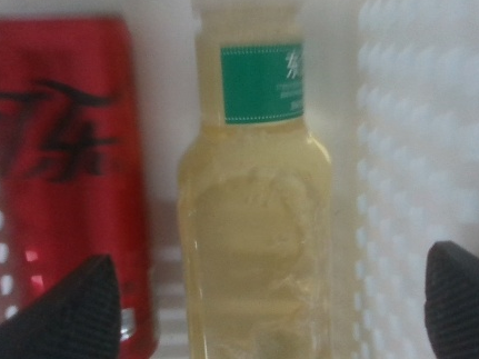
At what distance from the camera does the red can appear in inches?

7.9

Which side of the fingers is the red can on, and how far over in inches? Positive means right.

-3.4

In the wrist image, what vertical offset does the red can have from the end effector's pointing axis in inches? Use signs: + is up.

1.4

